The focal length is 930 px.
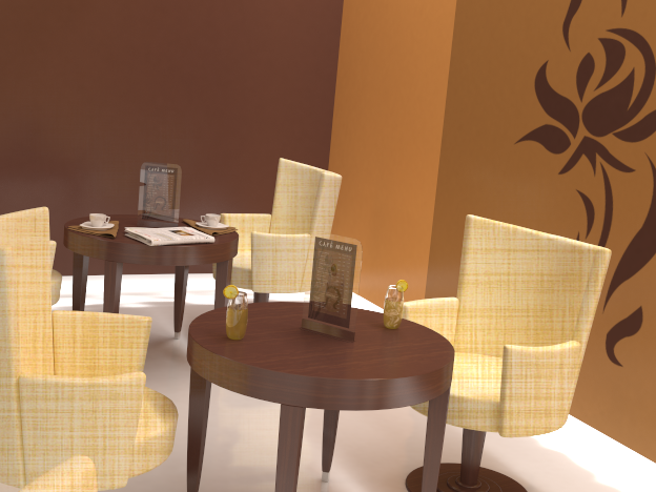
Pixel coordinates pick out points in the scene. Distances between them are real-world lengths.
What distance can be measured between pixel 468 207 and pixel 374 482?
1910 millimetres

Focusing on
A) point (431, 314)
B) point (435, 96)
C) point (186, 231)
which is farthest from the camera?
point (435, 96)

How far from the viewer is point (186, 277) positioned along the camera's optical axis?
5.19 metres

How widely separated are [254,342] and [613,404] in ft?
6.09

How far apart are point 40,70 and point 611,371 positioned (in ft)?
12.4

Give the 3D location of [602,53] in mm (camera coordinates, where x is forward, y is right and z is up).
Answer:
(4083, 1213, 851)

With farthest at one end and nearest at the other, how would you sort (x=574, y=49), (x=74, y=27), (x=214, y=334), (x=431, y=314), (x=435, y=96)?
(x=74, y=27) > (x=435, y=96) > (x=574, y=49) > (x=431, y=314) > (x=214, y=334)

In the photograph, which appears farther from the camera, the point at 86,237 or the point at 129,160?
the point at 129,160

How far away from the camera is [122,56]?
5934mm

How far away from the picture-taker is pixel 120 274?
14.4 ft

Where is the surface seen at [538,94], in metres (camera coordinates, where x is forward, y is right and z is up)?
(4.50, 1.02, 0.74)

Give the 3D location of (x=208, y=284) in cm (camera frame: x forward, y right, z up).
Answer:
(662, -85, -27)

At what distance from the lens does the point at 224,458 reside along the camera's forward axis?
3.71 meters

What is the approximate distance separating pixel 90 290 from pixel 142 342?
319 centimetres

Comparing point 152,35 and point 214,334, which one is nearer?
point 214,334

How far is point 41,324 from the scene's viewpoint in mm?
3042

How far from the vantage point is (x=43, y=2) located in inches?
222

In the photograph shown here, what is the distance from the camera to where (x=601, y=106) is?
4090 millimetres

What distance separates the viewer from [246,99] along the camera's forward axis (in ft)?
20.9

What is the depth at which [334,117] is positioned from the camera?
6635mm

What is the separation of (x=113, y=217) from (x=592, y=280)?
2706 mm

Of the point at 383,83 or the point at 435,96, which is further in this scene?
the point at 383,83

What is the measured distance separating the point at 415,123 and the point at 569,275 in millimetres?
2209
